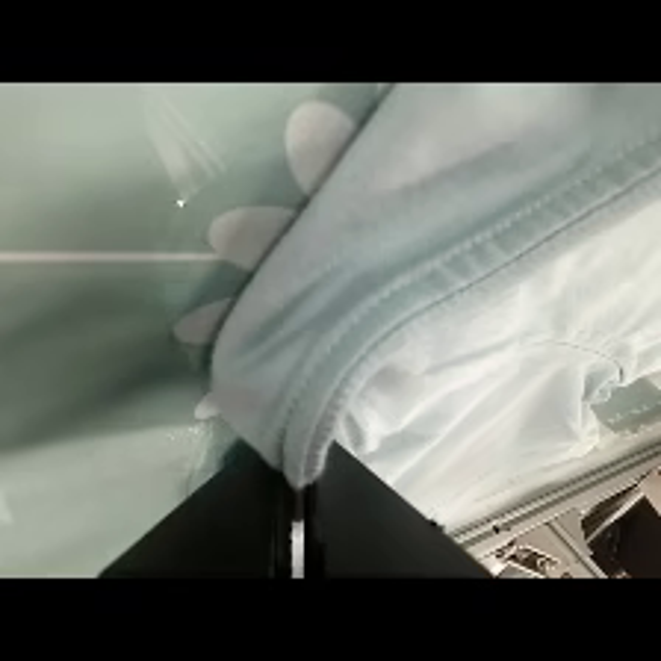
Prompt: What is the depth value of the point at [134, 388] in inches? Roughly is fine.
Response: 5

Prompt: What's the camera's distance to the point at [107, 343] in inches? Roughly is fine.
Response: 5

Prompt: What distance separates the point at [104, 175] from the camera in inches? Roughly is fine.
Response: 4

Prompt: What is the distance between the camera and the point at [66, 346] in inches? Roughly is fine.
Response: 5

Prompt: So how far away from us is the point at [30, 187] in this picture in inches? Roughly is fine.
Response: 4

